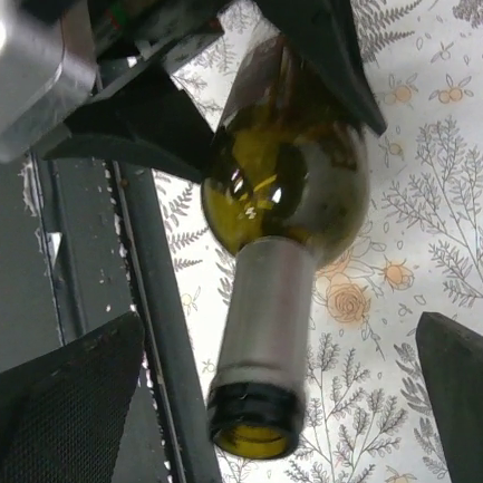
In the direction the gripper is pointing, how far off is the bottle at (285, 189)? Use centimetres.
~5.5 cm
